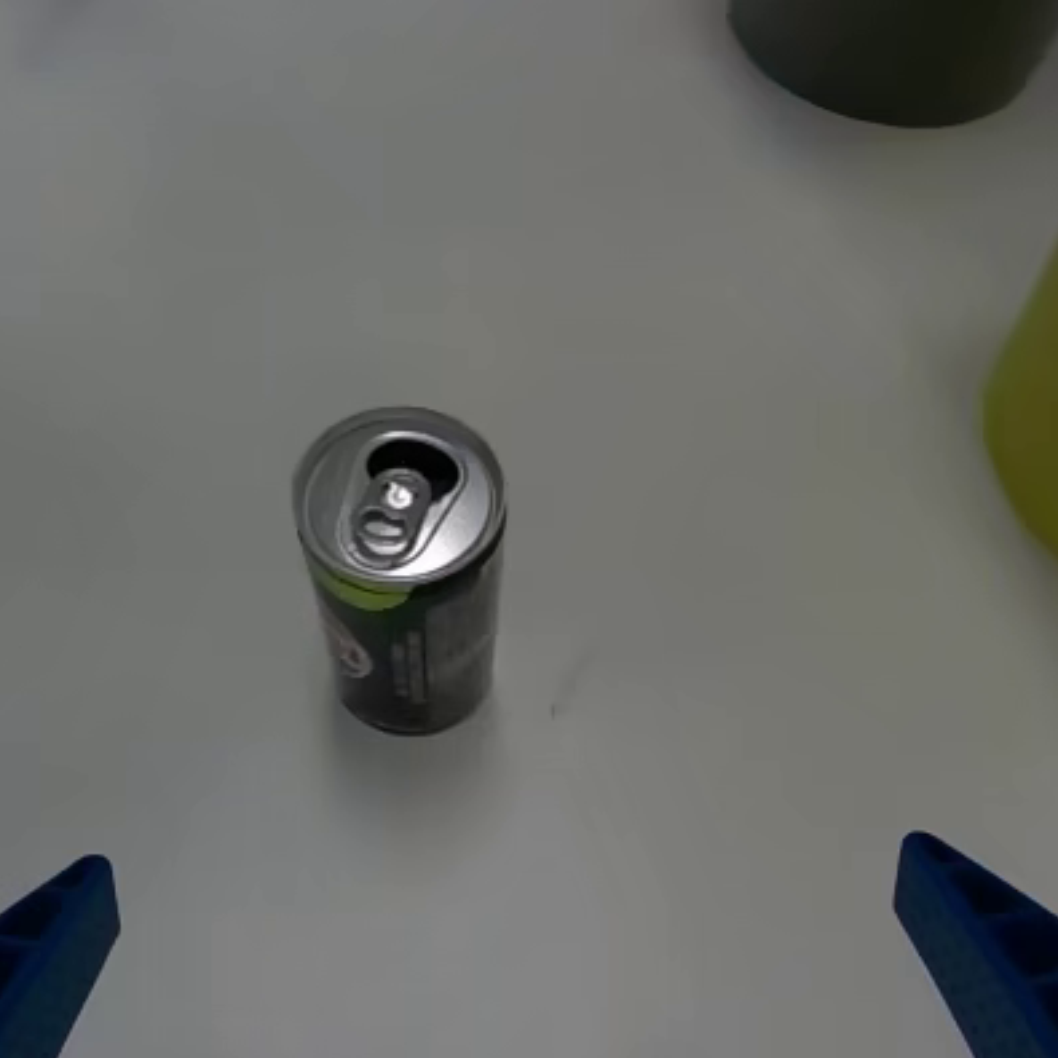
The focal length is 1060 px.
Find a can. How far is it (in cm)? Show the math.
Location: (403, 545)
Opposite edges: (312, 570), (499, 570)
Apparent span = 499 - 312 = 187 px
Real span ≈ 4.6 cm
Depth = focal length × real span / apparent span = 1060 × 4.6 / 187 = 26.1 cm
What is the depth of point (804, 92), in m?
0.493
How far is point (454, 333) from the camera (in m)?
0.408
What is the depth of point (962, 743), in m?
0.339
